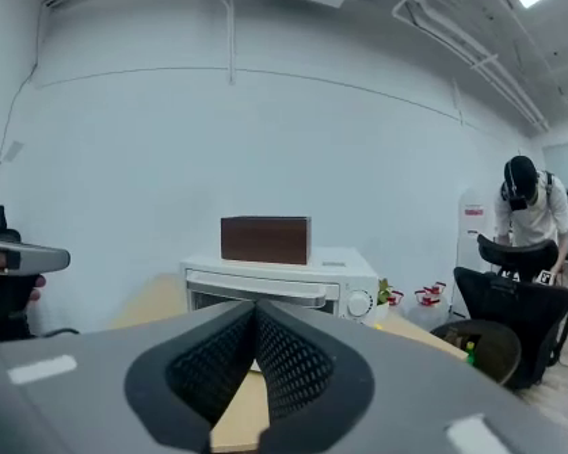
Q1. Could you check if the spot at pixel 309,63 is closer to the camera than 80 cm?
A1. Nope

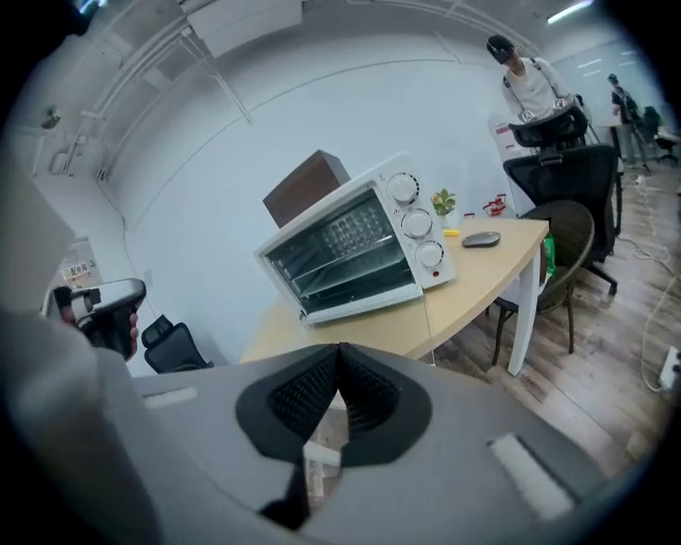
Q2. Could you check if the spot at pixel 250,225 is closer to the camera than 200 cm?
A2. Yep

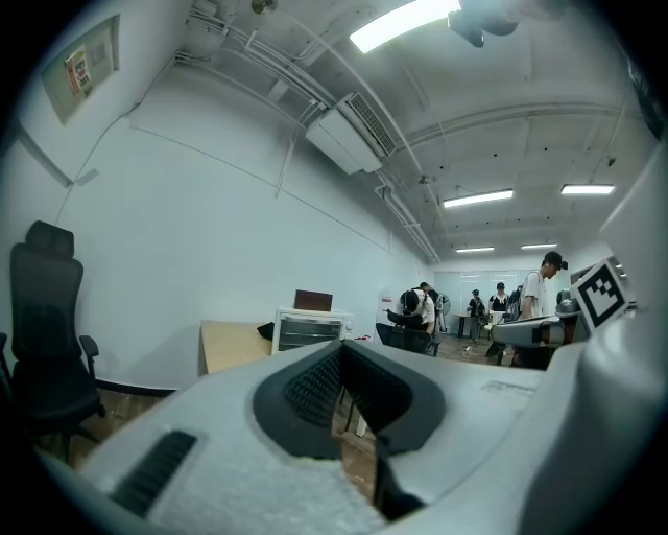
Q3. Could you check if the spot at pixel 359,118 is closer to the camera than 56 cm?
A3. Nope

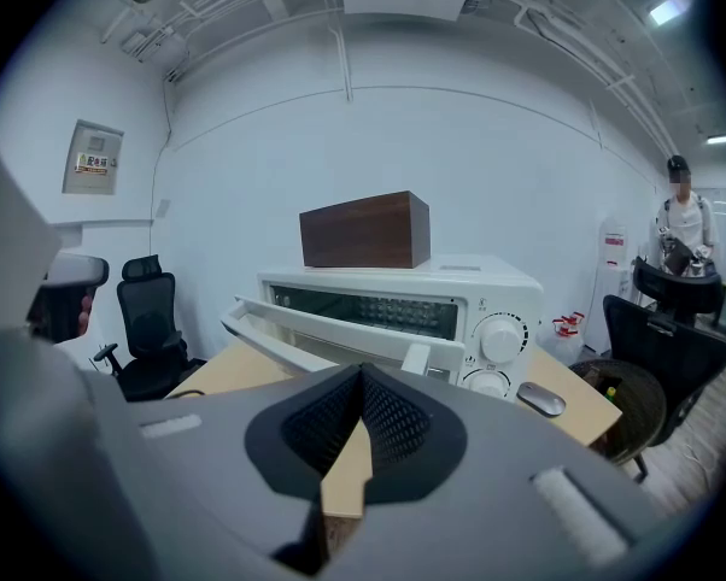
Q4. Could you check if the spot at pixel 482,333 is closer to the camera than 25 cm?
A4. Yep

